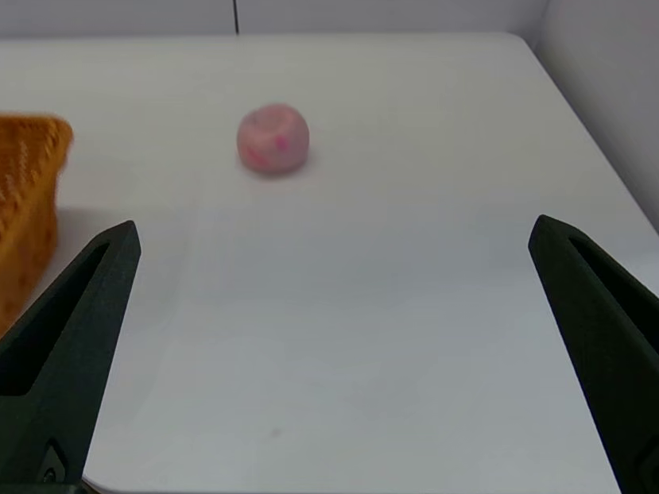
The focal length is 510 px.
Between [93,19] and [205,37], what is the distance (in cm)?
14.6

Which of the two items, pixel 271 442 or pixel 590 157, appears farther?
pixel 590 157

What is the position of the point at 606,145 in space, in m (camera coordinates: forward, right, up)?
(0.502, 0.257, 0.094)

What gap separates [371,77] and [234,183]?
8.71 inches

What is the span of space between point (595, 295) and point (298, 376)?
203 mm

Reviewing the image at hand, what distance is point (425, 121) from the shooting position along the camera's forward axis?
1.587ft

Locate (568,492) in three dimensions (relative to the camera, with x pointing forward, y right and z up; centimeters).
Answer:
(24.3, 11.0, -11.3)

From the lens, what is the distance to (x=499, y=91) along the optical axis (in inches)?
20.79

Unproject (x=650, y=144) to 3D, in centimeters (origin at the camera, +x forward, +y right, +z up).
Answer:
(44.2, 26.1, 8.3)

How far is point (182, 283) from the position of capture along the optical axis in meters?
0.33

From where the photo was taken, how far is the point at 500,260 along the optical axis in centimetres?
35.5

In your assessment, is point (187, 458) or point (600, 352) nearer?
point (600, 352)

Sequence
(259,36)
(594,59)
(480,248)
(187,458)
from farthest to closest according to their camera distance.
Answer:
(259,36), (594,59), (480,248), (187,458)

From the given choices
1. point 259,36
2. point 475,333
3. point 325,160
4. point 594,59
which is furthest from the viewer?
point 259,36

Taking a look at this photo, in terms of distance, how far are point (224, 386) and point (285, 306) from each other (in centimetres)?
6.5

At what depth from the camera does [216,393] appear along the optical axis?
0.891 ft

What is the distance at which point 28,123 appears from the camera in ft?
1.12

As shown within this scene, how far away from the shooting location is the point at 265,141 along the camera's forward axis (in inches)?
15.99

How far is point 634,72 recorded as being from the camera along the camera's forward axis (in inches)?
18.48

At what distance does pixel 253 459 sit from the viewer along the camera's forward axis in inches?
9.70

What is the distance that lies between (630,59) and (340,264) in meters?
0.34

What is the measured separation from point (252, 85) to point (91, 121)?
0.539 ft
